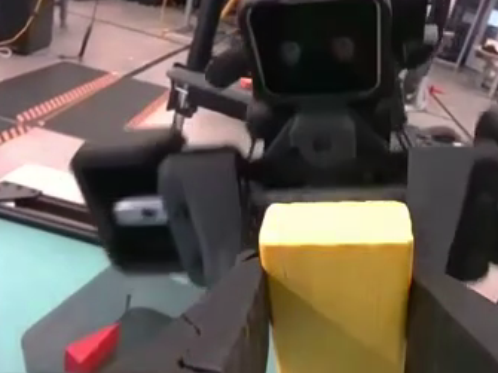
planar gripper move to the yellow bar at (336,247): left: 0.2 cm and up: 1.6 cm
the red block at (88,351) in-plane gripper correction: left: 20.6 cm and down: 24.2 cm
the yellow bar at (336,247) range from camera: 8.9 cm
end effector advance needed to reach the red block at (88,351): 28.1 cm
